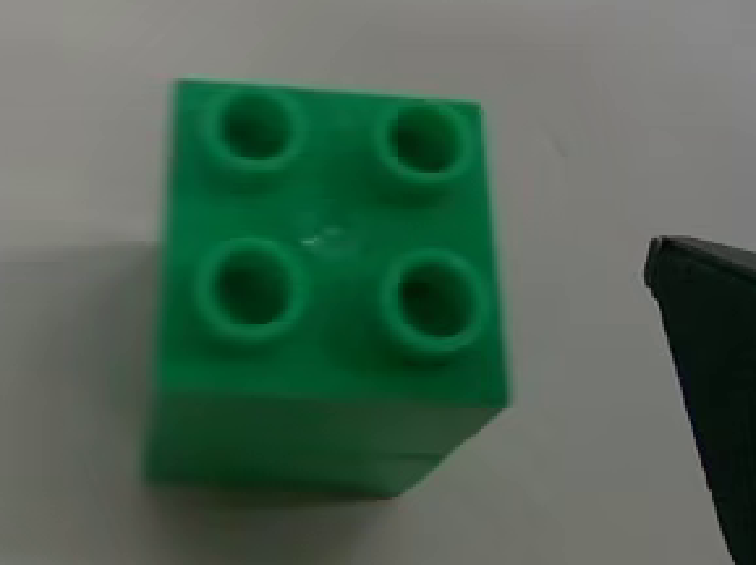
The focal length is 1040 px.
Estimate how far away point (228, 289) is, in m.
0.097
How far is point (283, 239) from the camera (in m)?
0.098
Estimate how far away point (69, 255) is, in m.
0.127
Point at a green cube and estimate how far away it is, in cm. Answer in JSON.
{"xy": [330, 354], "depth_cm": 9.2}
